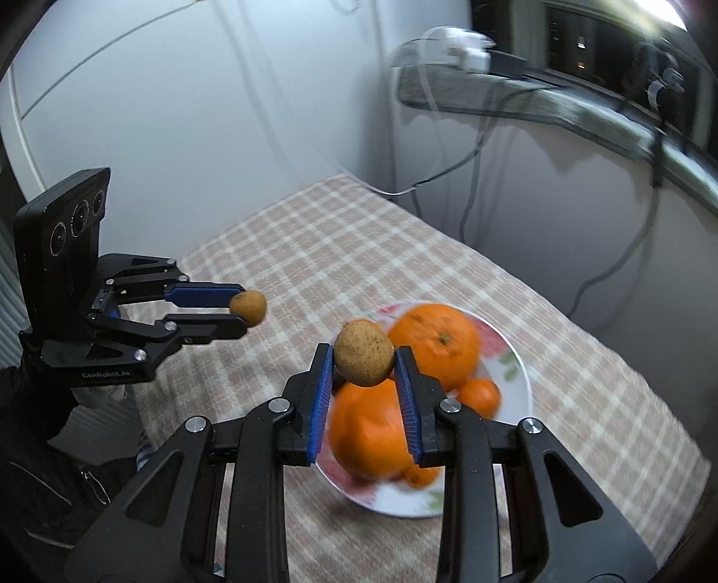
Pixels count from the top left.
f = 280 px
What's the depth to the plate at [523, 386], in cm? No need to be exact.
Answer:
Around 18 cm.
If I'm looking through this camera, how far away is point [510, 86], in cm? No need to be exact.
Answer:
I'd say 26 cm.
Check which of point [376, 472] and point [540, 212] is farther from the camera.
Answer:
Looks like point [540, 212].
Between the plate at [523, 386] and point [406, 102], what's the distance, in cm? No need to be exact.
Answer:
That's roughly 48 cm.
I need to know which is nearer the camera, point [392, 114] or point [446, 271].
Answer:
Looks like point [446, 271].
